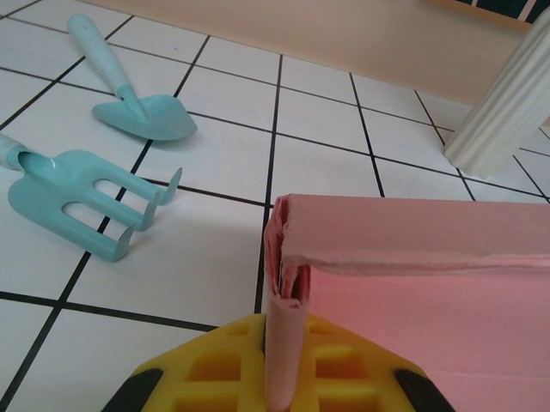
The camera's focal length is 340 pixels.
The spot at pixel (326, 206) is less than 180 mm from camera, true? Yes.
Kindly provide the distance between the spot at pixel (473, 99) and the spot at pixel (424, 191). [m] 0.308 m.
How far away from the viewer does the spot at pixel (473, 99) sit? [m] 0.520 m.
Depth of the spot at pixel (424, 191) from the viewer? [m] 0.313 m.
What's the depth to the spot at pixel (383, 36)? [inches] 18.7 in.
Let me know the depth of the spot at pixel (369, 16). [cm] 46.0 cm.
